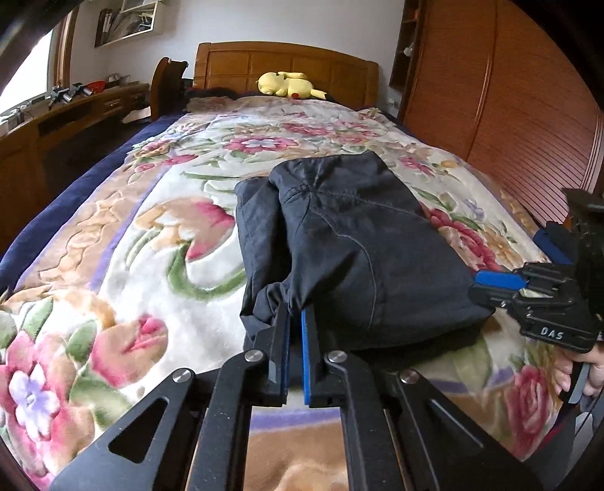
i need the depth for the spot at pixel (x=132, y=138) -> 60.8 centimetres
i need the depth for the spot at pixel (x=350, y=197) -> 23.1 centimetres
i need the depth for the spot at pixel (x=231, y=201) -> 35.5 centimetres
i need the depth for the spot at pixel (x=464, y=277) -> 18.0 centimetres
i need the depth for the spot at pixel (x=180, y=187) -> 37.5 centimetres
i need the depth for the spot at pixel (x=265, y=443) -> 11.5 centimetres
